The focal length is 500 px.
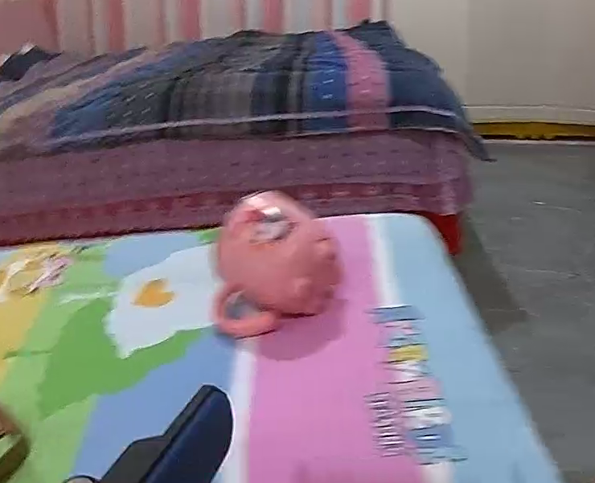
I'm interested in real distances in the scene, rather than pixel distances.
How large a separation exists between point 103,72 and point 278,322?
5.850ft

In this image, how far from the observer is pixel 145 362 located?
32.9cm

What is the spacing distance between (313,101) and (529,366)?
28.70 inches

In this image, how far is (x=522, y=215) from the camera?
156.2 cm

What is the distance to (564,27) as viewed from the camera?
2.078 metres

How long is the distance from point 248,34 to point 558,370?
7.502 ft

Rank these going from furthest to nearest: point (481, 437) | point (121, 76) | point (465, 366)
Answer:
point (121, 76), point (465, 366), point (481, 437)

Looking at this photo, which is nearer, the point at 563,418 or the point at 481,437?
the point at 481,437

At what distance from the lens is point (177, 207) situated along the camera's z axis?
1.151 metres

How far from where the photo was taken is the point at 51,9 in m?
2.794

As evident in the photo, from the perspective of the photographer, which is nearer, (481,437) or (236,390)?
(481,437)

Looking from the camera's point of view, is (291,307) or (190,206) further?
(190,206)

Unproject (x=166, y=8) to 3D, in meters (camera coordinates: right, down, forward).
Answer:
(-0.889, -1.410, 2.785)

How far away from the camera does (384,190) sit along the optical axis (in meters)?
1.083

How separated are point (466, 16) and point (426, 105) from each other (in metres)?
1.469

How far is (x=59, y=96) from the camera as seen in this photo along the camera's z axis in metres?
1.353

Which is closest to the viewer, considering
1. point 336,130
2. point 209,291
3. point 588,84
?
point 209,291

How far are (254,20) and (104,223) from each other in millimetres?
2058

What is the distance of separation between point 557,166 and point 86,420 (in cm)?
216.4

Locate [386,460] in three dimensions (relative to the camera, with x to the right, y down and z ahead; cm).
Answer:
(4.1, 11.3, 23.4)

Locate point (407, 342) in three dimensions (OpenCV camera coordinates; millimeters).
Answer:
(70, 66, 314)

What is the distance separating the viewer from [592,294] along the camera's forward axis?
111.2 cm

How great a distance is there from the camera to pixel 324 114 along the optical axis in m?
1.030
